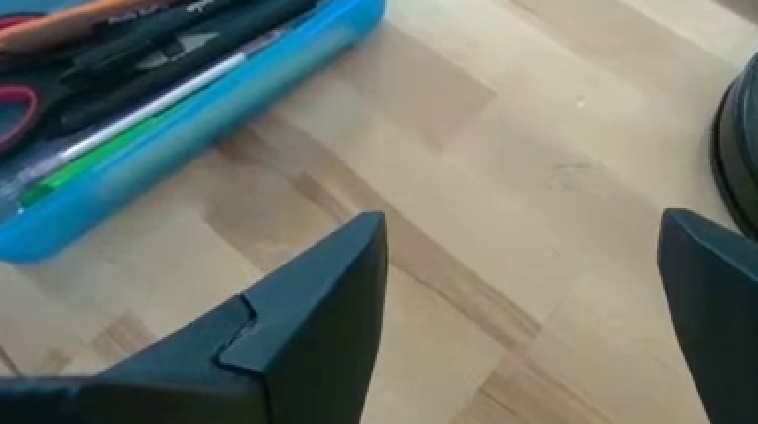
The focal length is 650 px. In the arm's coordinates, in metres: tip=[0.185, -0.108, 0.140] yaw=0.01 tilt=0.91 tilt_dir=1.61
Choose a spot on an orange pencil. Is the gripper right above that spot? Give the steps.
Orange pencil: pixel (64, 26)
Where the gripper would land: (524, 402)
Error right in the picture ≈ -0.204 m
Error up in the picture ≈ 0.155 m
Picture right, in the arm's axes = (cos(yaw), sin(yaw)) = (cos(0.01), sin(0.01)) = (1.000, 0.010)
Picture up, in the arm's axes = (-sin(yaw), cos(yaw)) = (-0.010, 1.000)
Move = error right × picture right + error up × picture up = -0.204 × (1.000, 0.010) + 0.155 × (-0.010, 1.000) = (-0.206, 0.153) m
New position = tip + move = (0.185, -0.108) + (-0.206, 0.153) = (-0.021, 0.045) m
Distance to move = √((-0.206)² + 0.153²) = 0.257 m
Lined up (within 0.02 m)? 0.257 ≥ 0.02, so no
